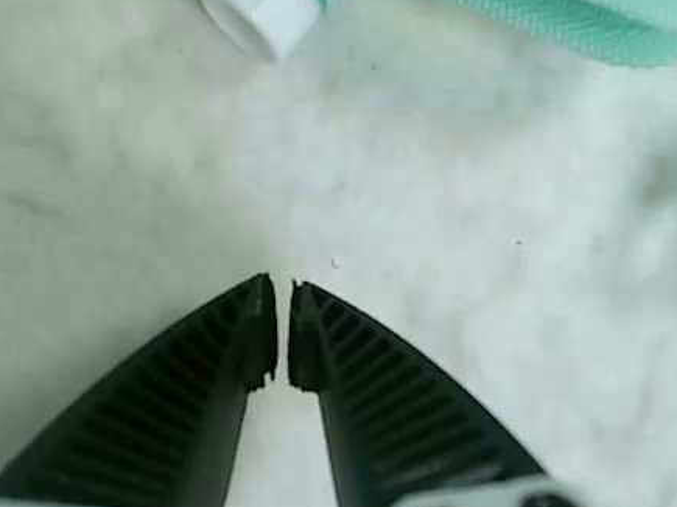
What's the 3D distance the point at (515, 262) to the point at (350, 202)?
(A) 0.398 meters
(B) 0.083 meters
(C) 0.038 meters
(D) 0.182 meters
C
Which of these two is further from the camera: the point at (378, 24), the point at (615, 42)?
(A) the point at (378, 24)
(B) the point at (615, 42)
A
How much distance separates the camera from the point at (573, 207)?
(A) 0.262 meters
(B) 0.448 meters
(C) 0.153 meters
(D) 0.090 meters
C
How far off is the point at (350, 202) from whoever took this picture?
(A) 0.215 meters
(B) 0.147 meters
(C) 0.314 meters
B
